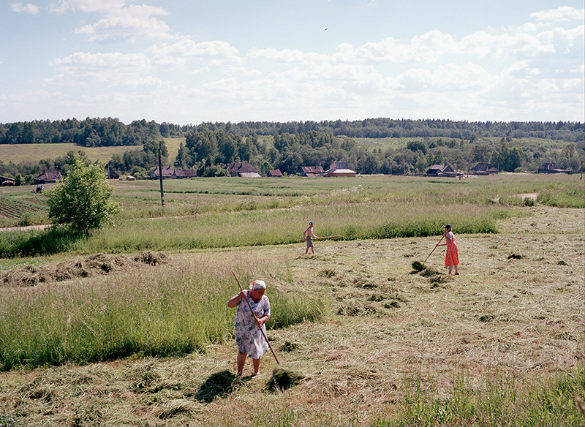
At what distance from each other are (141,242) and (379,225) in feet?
39.4

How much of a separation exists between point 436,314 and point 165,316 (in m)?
5.82

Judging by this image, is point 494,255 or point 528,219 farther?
point 528,219

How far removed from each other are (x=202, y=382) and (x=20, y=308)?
4233mm

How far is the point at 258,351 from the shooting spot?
22.7ft

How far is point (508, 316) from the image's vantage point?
9.57 m

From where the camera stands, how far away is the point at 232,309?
9531mm

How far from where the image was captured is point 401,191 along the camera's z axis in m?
49.9

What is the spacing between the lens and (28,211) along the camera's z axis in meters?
42.3

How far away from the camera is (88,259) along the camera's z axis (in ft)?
51.8

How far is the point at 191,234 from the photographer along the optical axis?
73.3ft

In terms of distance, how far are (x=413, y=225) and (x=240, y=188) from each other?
174 feet

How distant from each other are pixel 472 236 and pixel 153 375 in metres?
19.4

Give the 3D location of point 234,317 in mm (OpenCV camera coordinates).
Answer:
(-1222, 2191, 9461)

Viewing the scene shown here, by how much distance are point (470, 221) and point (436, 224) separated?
213 centimetres

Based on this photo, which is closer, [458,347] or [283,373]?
[283,373]

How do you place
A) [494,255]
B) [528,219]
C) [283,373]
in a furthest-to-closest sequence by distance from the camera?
1. [528,219]
2. [494,255]
3. [283,373]

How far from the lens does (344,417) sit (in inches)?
216

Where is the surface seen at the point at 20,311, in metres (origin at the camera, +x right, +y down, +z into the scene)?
(-5.10, 1.83, 8.45)

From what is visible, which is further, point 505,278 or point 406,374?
point 505,278

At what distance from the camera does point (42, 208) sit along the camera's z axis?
44156mm

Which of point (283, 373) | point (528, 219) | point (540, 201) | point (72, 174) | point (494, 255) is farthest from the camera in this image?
point (540, 201)

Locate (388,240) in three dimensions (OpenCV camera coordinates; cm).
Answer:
(473, 131, 2212)
